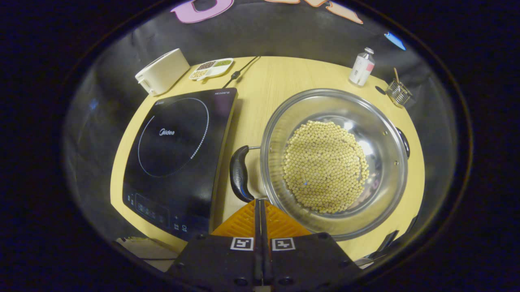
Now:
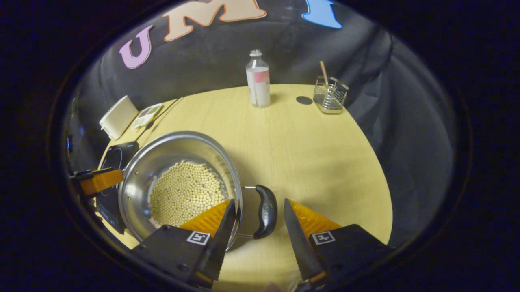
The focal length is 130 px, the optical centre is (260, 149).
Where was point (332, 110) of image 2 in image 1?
[399, 104]
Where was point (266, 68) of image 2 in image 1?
[373, 63]
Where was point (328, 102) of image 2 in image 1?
[399, 99]
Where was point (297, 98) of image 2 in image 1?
[375, 87]
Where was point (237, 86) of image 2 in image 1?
[323, 60]
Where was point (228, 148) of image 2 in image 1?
hidden
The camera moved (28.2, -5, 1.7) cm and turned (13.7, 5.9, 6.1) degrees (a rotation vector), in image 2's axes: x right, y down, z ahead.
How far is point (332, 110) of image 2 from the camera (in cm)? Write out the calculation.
Match in image 1: (399, 104)
Lens distortion: too large to triangulate
Depth by eye ≈ 32.8 cm
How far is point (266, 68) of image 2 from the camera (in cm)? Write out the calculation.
Match in image 1: (373, 63)
Lens distortion: too large to triangulate
Depth by eye ≈ 27.4 cm
